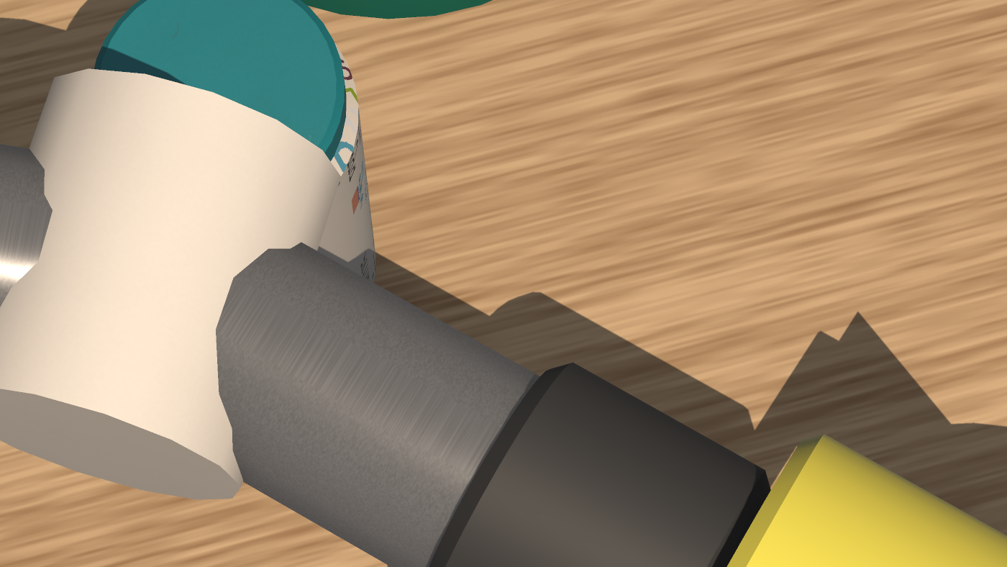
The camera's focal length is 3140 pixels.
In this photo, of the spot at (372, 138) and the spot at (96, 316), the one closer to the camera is the spot at (96, 316).
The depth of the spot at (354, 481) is 53.0 cm.
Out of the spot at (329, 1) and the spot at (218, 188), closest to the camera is the spot at (218, 188).
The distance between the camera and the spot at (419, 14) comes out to 95.1 cm.
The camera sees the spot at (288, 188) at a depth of 54.4 cm.
